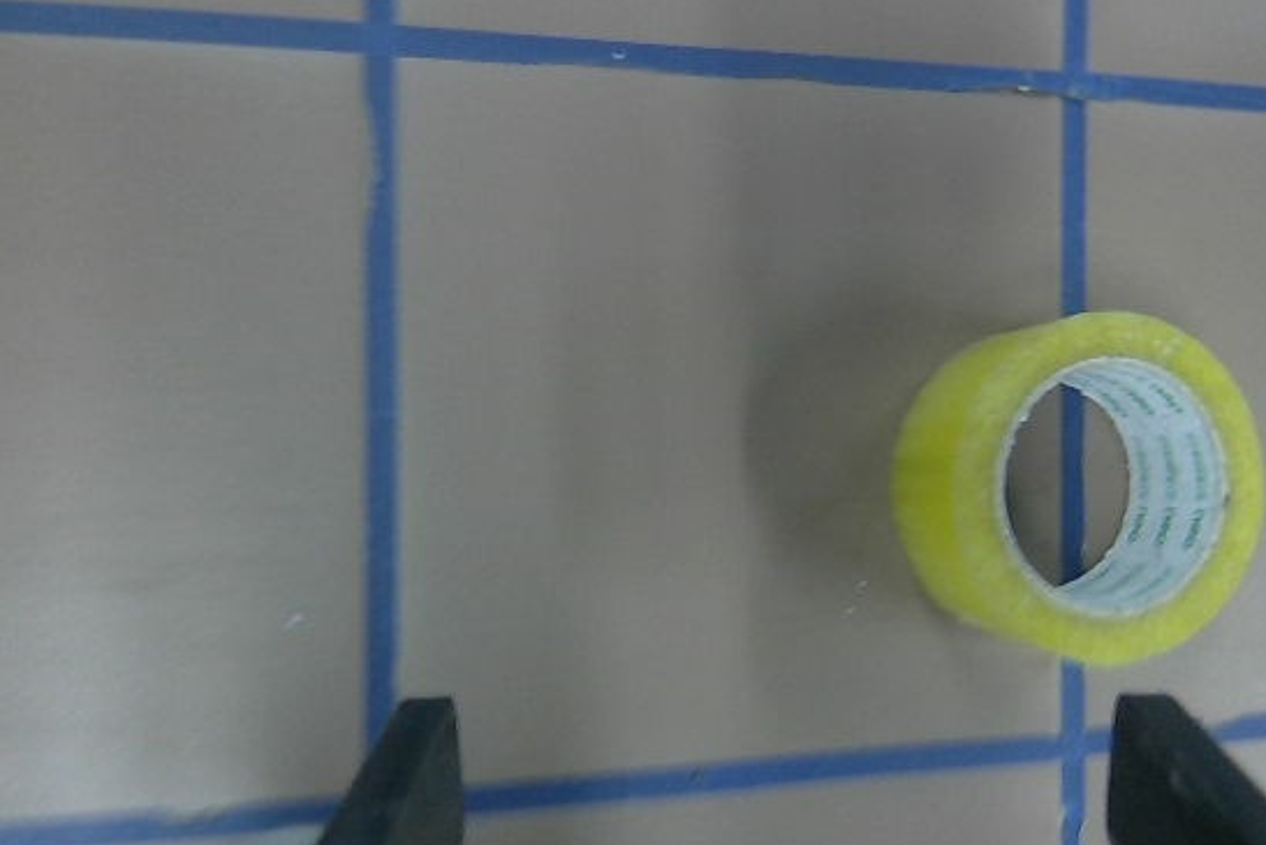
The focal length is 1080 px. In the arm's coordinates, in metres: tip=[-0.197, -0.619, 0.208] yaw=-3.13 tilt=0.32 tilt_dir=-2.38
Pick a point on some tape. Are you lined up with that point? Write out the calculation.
Tape: pixel (1176, 561)
Going straight down, the gripper lands at: (608, 592)
Error right in the image: about 0.187 m
Error up in the image: about 0.007 m
Image right, in the arm's axes = (cos(yaw), sin(yaw)) = (cos(-3.13), sin(-3.13)) = (-1.000, -0.012)
Image up, in the arm's axes = (-sin(yaw), cos(yaw)) = (0.012, -1.000)
Move = error right * image right + error up * image up = 0.187 * (-1.000, -0.012) + 0.007 * (0.012, -1.000) = (-0.187, -0.009) m
Goal = tip + move = (-0.197, -0.619) + (-0.187, -0.009) = (-0.384, -0.628) m
Length of the move = sqrt((-0.187)^2 + (-0.009)^2) = 0.187 m
Lined up (within 0.02 m)? 0.187 >= 0.02, so no
